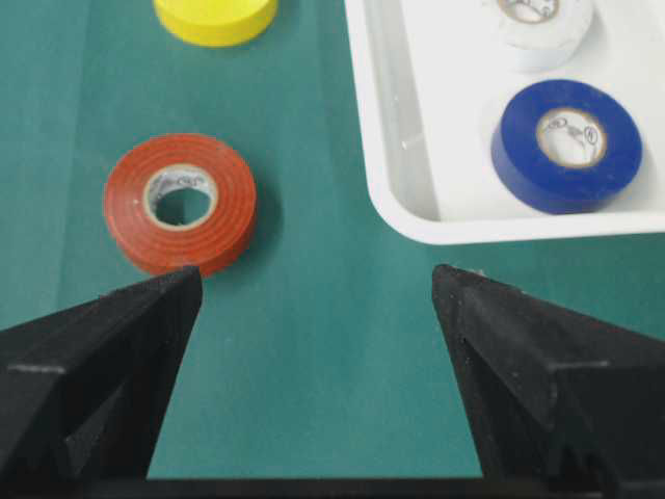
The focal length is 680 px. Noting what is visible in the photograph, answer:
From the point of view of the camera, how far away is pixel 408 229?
0.996 feet

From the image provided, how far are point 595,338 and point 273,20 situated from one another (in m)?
0.339

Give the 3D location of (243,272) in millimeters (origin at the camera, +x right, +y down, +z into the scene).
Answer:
(-41, 6, 329)

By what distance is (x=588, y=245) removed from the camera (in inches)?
13.61

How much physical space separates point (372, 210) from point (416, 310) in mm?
58

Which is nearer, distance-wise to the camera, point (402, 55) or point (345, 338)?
point (345, 338)

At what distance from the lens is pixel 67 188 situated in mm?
343

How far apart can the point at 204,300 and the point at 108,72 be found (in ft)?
0.486

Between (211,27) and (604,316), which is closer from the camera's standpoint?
(604,316)

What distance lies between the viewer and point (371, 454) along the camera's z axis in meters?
0.297

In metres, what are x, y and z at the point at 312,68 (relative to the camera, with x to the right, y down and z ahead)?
(-0.009, -0.109, 0.382)

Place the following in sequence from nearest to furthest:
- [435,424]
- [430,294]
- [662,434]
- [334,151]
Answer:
[662,434] → [435,424] → [430,294] → [334,151]

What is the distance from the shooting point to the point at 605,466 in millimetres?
78

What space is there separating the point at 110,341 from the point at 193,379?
208mm

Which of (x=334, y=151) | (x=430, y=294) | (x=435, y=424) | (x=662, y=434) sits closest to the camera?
(x=662, y=434)

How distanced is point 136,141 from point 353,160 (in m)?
0.115

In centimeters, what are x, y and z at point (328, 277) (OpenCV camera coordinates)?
(0.0, 0.8, 33.0)

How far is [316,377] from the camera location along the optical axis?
1.016 feet

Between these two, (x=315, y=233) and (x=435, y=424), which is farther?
(x=315, y=233)

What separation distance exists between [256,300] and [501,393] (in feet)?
0.683

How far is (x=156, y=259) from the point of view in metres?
0.309

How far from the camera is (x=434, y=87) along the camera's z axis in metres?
0.379

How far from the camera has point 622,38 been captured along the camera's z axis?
1.320 ft
